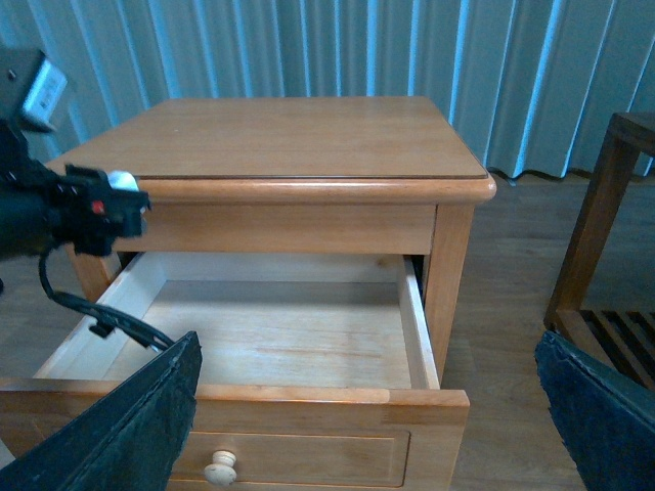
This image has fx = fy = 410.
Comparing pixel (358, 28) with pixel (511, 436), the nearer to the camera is pixel (511, 436).
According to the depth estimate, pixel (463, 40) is 137cm from the camera.
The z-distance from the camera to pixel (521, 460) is 65cm.
